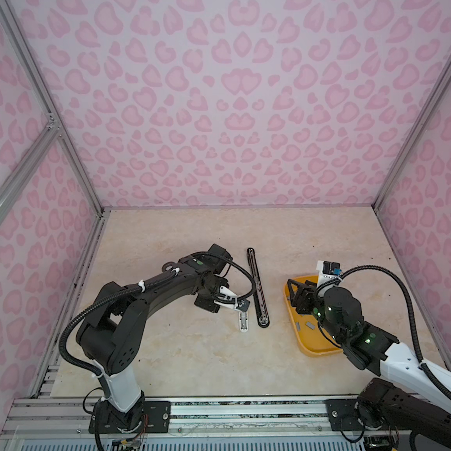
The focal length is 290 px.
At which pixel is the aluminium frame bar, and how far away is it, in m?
(49, 130), 0.911 m
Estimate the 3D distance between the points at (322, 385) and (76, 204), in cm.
103.6
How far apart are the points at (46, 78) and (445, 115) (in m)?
1.21
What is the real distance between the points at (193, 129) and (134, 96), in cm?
21.1
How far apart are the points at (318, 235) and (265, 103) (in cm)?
52.7
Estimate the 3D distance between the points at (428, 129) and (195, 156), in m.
0.80
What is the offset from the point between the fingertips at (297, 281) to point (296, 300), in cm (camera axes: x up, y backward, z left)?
-3.3, 8.2, 2.4
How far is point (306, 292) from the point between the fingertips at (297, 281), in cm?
11.0
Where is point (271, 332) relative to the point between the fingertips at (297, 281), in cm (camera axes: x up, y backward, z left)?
-17.1, -8.9, 5.6
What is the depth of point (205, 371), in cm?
82.5
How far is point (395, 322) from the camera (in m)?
0.91
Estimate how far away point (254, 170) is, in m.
1.13
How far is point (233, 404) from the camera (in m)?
0.78
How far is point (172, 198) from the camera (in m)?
1.24
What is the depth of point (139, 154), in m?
1.07
